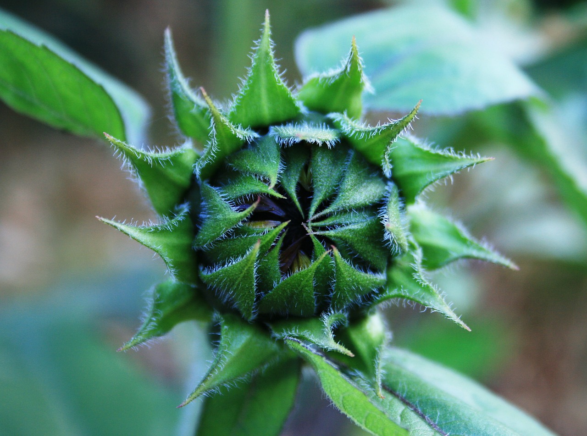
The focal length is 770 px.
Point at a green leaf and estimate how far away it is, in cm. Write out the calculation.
Pixel: (418, 60)
Edge pixels: (301, 35), (536, 87)
Size in pixels = √((536 - 301)² + (87 - 35)²) = 241 px
Actual size ≈ 6.5 cm
Distance = focal length × actual size / size in pixels = 770 × 6.5 / 241 = 20.8 cm
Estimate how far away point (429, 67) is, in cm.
20.3
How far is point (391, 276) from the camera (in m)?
0.15
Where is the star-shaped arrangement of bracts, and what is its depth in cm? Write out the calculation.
Pixel: (291, 226)
Edge pixels: (268, 15), (350, 414)
Size in pixels = √((350 - 268)² + (414 - 15)²) = 407 px
Actual size ≈ 8.0 cm
Distance = focal length × actual size / size in pixels = 770 × 8.0 / 407 = 15.1 cm
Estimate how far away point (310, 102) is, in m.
0.16
